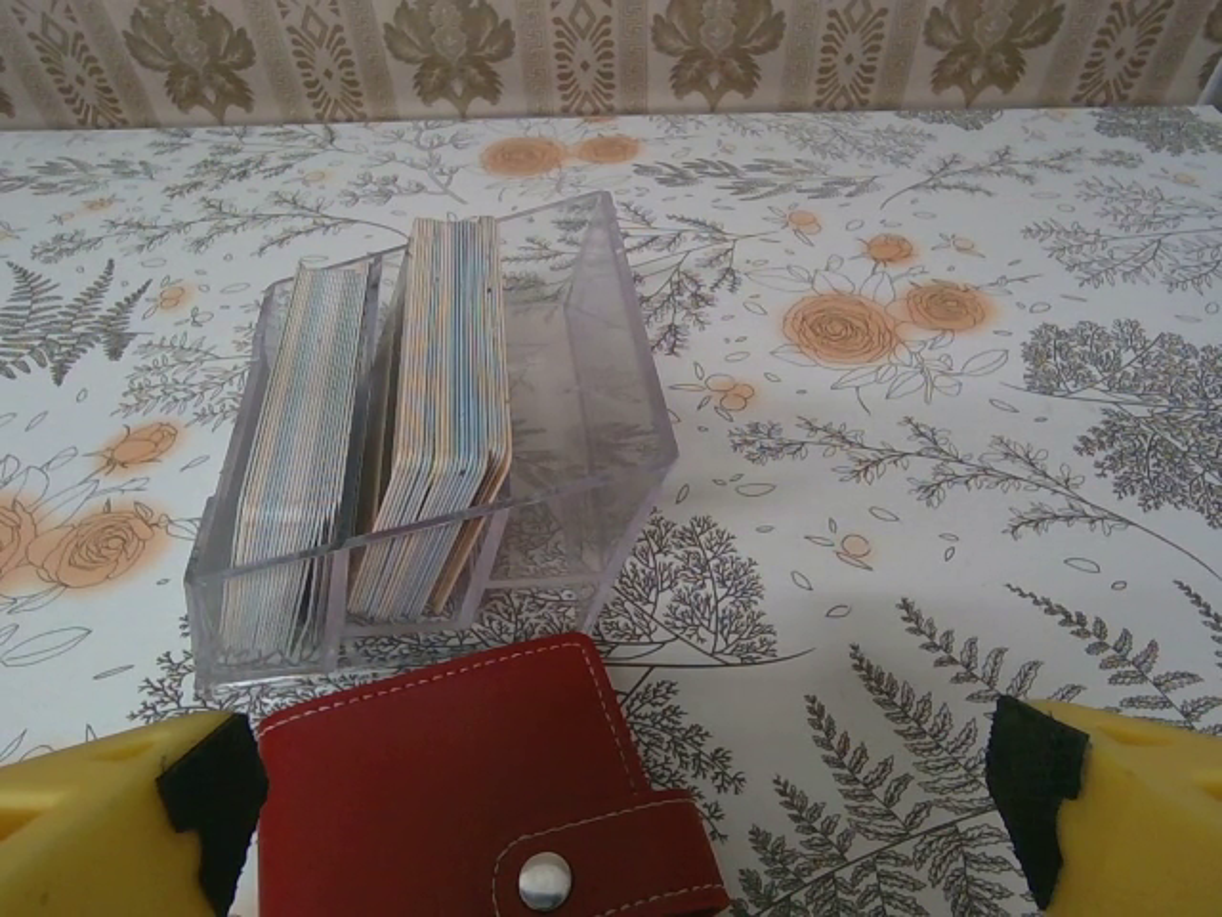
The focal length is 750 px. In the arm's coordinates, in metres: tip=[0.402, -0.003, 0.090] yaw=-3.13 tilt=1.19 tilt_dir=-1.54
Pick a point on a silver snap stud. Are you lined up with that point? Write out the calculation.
Silver snap stud: pixel (545, 883)
Going straight down, the gripper lands at: (636, 870)
Offset right in the image ≈ -0.016 m
Offset up in the image ≈ -0.003 m
Image right, in the arm's axes = (cos(yaw), sin(yaw)) = (cos(-3.13), sin(-3.13)) = (-1.000, -0.012)
Image up, in the arm's axes = (-sin(yaw), cos(yaw)) = (0.012, -1.000)
Move = offset right × image right + offset up × image up = -0.016 × (-1.000, -0.012) + (-0.003) × (0.012, -1.000) = (0.016, 0.003) m
Target = tip + move = (0.402, -0.003) + (0.016, 0.003) = (0.418, 0.000) m
Length of the move = √(0.016² + 0.003²) = 0.016 m
Lined up (within 0.02 m)? 0.016 < 0.02, so yes
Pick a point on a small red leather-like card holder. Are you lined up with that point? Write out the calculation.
Small red leather-like card holder: pixel (459, 765)
Going straight down, the gripper lands at: (636, 870)
Offset right in the image ≈ -0.035 m
Offset up in the image ≈ 0.019 m
Image right, in the arm's axes = (cos(yaw), sin(yaw)) = (cos(-3.13), sin(-3.13)) = (-1.000, -0.012)
Image up, in the arm's axes = (-sin(yaw), cos(yaw)) = (0.012, -1.000)
Move = offset right × image right + offset up × image up = -0.035 × (-1.000, -0.012) + 0.019 × (0.012, -1.000) = (0.035, -0.019) m
Target = tip + move = (0.402, -0.003) + (0.035, -0.019) = (0.437, -0.022) m
Length of the move = √(0.035² + (-0.019)²) = 0.040 m
Lined up (within 0.02 m)? 0.040 ≥ 0.02, so no
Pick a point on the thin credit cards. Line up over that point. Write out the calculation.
Thin credit cards: pixel (447, 411)
Going straight down, the gripper lands at: (636, 870)
Offset right in the image ≈ -0.034 m
Offset up in the image ≈ 0.071 m
Image right, in the arm's axes = (cos(yaw), sin(yaw)) = (cos(-3.13), sin(-3.13)) = (-1.000, -0.012)
Image up, in the arm's axes = (-sin(yaw), cos(yaw)) = (0.012, -1.000)
Move = offset right × image right + offset up × image up = -0.034 × (-1.000, -0.012) + 0.071 × (0.012, -1.000) = (0.035, -0.071) m
Target = tip + move = (0.402, -0.003) + (0.035, -0.071) = (0.437, -0.074) m
Length of the move = √(0.035² + (-0.071)²) = 0.079 m
Lined up before moving (within 0.02 m)? 0.079 ≥ 0.02, so no
